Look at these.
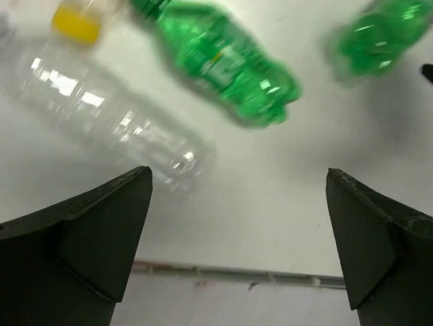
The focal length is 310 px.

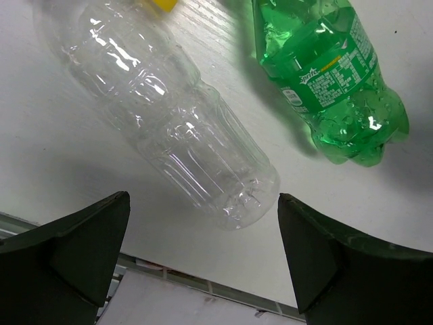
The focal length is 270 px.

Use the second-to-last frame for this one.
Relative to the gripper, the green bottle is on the right.
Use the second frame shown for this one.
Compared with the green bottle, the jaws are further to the left in the image.
